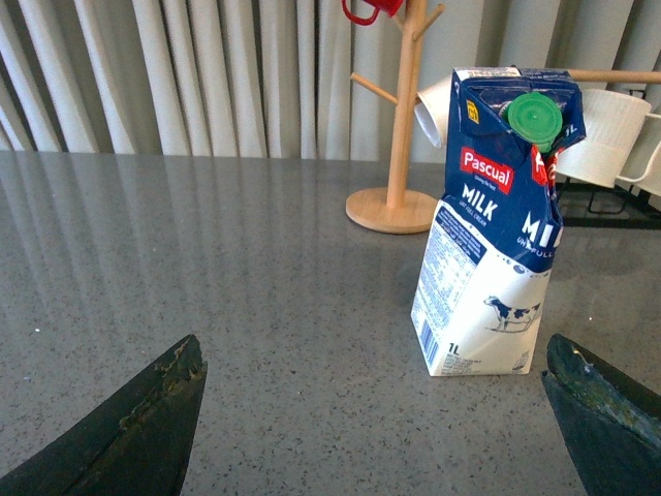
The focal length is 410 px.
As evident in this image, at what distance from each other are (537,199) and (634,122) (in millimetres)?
347

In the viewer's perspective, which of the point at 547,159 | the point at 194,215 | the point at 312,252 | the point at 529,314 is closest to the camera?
the point at 547,159

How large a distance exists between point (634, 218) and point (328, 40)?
1.661ft

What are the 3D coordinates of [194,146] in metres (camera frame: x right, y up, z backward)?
(-0.245, 0.195, -0.739)

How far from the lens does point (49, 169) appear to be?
2.161ft

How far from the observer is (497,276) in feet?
0.794

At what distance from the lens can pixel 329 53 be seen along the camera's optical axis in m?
0.649

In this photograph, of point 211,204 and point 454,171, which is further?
point 211,204

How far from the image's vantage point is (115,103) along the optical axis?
0.696 meters

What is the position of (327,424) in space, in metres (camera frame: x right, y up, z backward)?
(-0.002, -0.106, -0.258)

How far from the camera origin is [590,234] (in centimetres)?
51.6

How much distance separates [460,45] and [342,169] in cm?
26.4

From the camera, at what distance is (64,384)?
278mm

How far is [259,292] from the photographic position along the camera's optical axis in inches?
15.00

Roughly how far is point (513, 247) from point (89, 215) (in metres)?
0.502

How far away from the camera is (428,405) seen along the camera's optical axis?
0.274 meters

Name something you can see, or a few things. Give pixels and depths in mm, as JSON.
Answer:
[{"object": "curtain", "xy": [208, 72], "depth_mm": 665}]

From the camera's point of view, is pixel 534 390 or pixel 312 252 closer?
pixel 534 390
